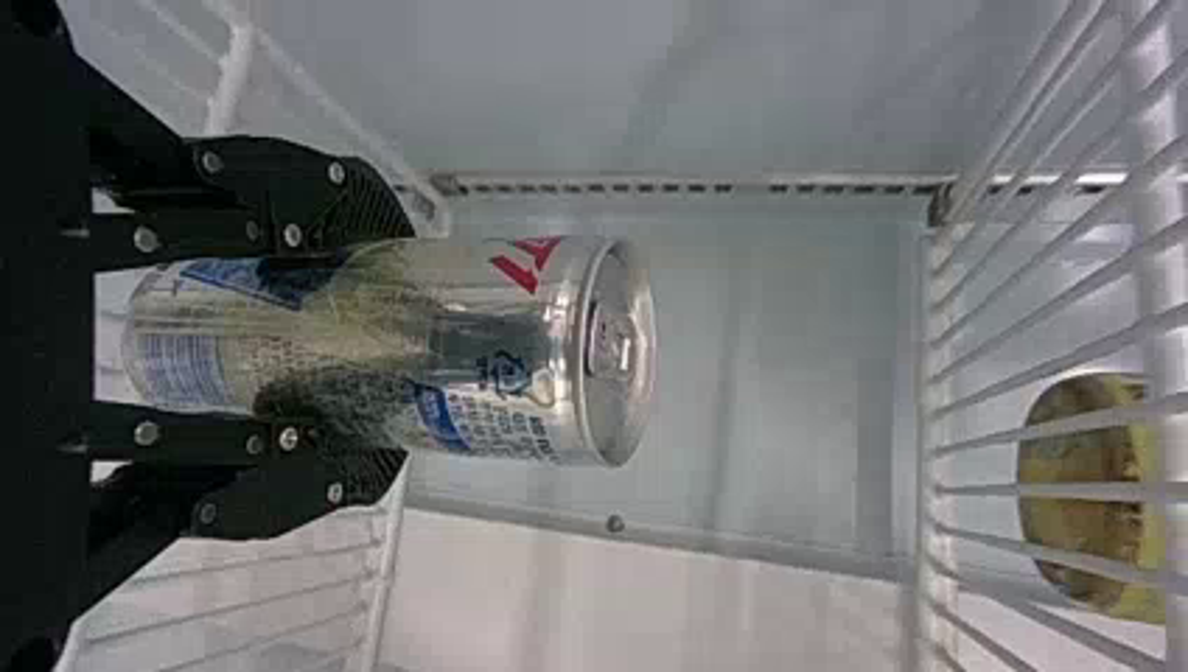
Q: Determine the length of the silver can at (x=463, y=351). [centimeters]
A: 13.9 centimeters
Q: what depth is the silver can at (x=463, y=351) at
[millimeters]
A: 130 millimeters
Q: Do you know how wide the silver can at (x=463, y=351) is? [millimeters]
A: 50 millimeters
